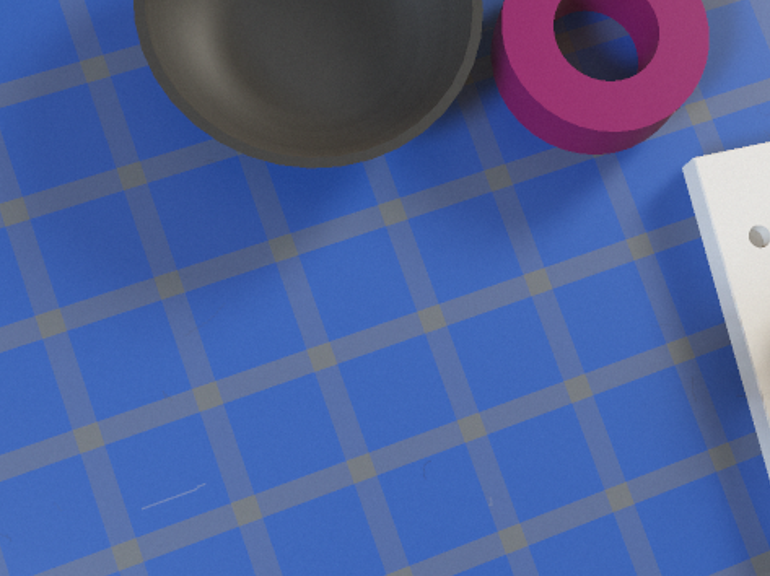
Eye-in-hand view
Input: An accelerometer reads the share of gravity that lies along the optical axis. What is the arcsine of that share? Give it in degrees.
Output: 78
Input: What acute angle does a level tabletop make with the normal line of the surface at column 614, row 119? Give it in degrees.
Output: 90
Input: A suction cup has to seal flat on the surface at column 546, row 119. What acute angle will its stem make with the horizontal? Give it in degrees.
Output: 1
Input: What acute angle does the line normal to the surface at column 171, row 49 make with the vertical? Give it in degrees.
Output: 54
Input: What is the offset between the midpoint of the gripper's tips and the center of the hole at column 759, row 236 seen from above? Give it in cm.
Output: 14
